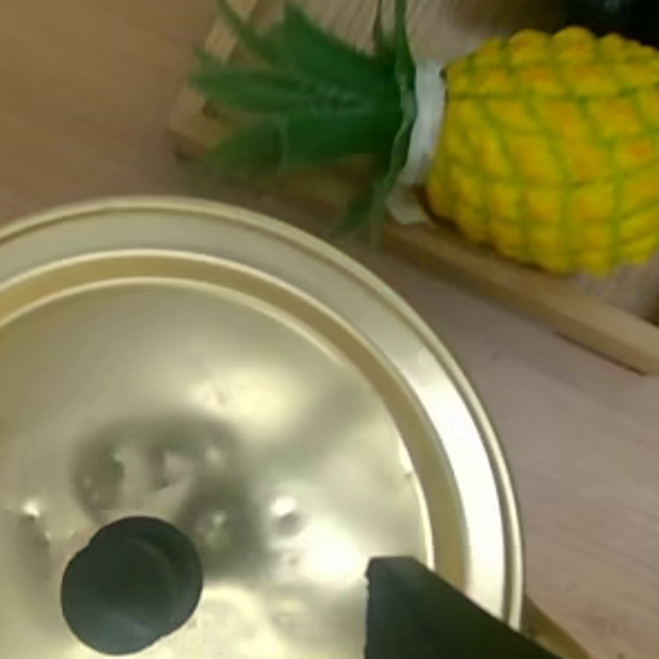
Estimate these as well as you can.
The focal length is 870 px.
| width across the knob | 32 millimetres. |
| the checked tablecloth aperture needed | Can't see any checked tablecloth. |
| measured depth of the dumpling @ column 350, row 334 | No dumpling visible. |
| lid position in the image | column 163, row 406 |
